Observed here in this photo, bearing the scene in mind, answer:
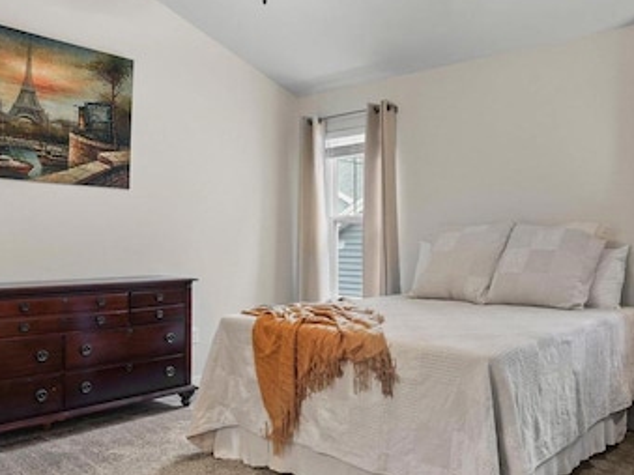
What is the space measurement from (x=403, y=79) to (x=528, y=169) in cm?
128

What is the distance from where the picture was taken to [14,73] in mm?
3716

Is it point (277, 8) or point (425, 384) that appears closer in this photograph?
point (425, 384)

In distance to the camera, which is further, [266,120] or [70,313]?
[266,120]

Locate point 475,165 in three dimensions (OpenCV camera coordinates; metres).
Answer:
(1.11, -0.50, 3.99)

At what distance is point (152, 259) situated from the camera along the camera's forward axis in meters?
4.36

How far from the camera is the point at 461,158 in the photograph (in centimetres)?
409

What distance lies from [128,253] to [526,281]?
105 inches

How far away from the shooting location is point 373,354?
7.41 feet

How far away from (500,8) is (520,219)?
130cm

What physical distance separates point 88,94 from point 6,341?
1.64m

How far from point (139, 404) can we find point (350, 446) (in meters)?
2.15

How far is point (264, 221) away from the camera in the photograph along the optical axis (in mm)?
5051

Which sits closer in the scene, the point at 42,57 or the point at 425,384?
the point at 425,384

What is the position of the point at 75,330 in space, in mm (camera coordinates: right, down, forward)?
(-1342, 527, 3516)

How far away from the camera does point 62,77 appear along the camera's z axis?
3918mm

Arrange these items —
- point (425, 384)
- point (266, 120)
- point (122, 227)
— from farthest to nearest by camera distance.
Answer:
point (266, 120) → point (122, 227) → point (425, 384)

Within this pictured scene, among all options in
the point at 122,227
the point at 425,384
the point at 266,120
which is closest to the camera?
the point at 425,384

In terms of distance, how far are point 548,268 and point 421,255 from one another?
3.41 ft

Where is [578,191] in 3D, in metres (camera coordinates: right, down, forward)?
(1.61, -0.28, 3.46)

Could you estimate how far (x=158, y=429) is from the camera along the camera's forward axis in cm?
350

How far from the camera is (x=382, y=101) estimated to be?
14.8 ft

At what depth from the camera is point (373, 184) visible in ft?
14.7
